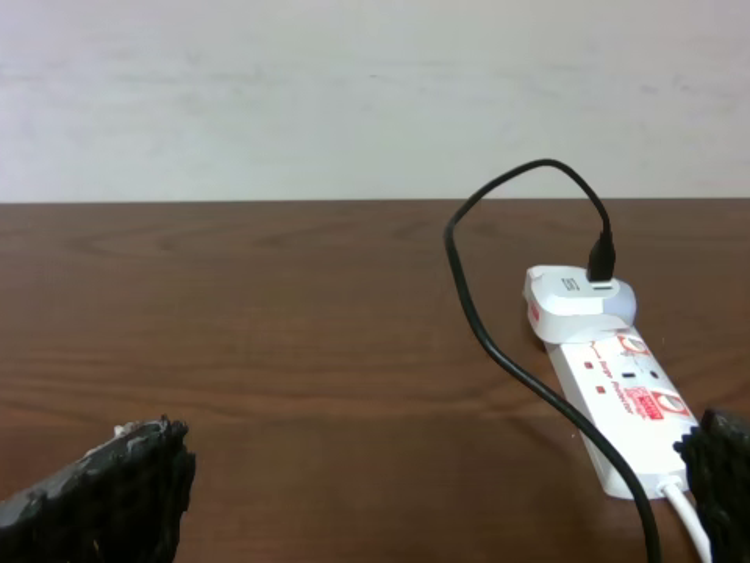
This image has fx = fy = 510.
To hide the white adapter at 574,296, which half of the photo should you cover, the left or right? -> Right.
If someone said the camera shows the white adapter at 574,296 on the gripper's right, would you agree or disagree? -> Agree.
